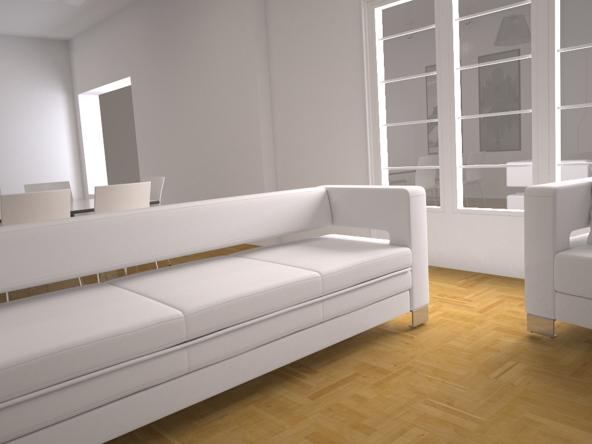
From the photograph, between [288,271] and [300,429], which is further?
[288,271]

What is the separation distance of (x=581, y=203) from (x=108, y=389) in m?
2.51

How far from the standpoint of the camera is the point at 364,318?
2.73 meters

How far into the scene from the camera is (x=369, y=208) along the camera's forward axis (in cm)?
317

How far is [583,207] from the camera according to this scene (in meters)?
2.79

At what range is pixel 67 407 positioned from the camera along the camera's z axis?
1.70 meters

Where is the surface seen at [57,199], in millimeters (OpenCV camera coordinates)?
(-1781, -86, 3828)

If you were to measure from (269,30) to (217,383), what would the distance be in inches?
184

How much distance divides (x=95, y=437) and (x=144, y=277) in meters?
0.89

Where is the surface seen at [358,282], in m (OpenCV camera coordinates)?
(0.33, 0.37, 2.67)

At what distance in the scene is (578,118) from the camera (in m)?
3.63

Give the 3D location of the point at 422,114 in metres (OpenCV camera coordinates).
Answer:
(1.13, -0.87, 4.57)

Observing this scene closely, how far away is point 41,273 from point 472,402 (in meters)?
1.92

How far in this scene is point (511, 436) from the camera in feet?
6.25

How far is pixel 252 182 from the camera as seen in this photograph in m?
6.15

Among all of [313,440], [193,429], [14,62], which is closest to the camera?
[313,440]

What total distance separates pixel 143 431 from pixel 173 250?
2.88ft

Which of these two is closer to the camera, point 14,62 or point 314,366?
point 314,366

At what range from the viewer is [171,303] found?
6.83 ft

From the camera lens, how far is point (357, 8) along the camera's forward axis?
4.90 m

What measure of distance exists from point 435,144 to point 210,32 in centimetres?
340

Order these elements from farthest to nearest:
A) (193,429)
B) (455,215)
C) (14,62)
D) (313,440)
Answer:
(14,62) → (455,215) → (193,429) → (313,440)

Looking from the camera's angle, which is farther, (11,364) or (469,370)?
(469,370)
